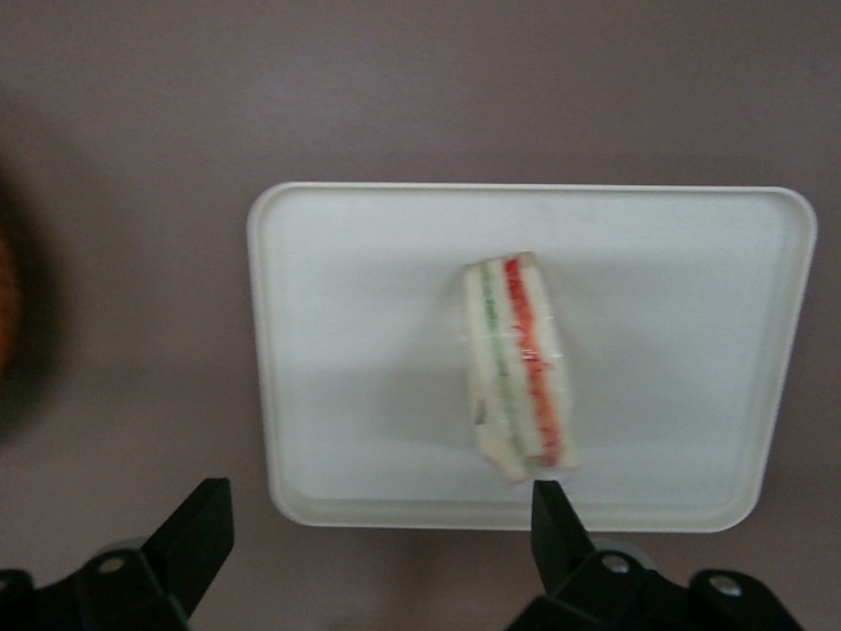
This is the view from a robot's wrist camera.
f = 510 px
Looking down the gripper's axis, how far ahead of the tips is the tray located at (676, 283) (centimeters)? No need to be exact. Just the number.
20
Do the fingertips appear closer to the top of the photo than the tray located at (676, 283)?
no
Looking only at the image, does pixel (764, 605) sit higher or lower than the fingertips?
lower
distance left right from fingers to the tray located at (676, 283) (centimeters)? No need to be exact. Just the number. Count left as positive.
-19
